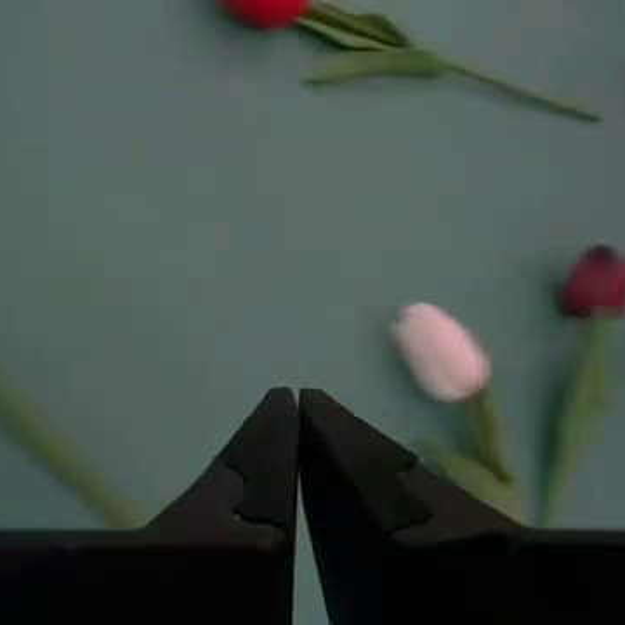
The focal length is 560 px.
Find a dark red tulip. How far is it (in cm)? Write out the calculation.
Position in the image: (599, 289)
Endpoints: (587, 316), (618, 254)
Apparent span = √((618 − 587)² + (316 − 254)²) = 69 px
True span ≈ 4.0 cm
Depth = focal length × true span ÷ apparent span = 560 × 4.0 ÷ 69 = 32.5 cm
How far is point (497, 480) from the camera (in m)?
0.28
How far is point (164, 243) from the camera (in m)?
0.22
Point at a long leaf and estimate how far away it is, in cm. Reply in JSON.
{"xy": [349, 66], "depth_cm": 28.7}
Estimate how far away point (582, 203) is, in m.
0.38
